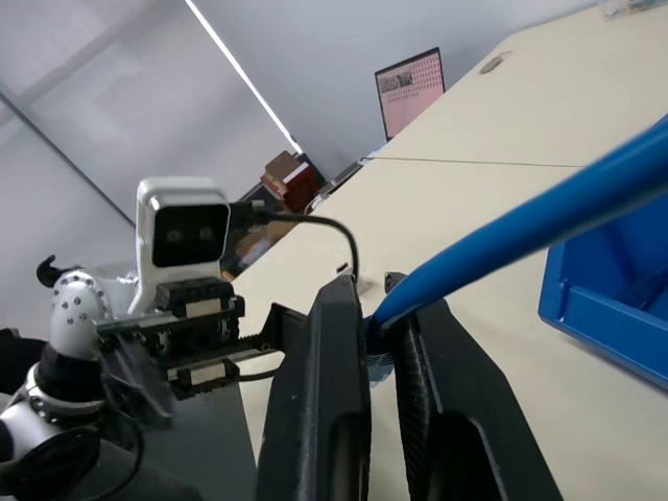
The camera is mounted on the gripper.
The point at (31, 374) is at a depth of 0.305 m.
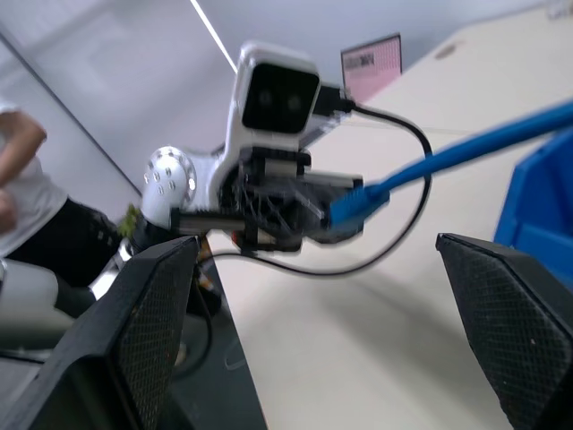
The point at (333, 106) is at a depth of 0.209 m.
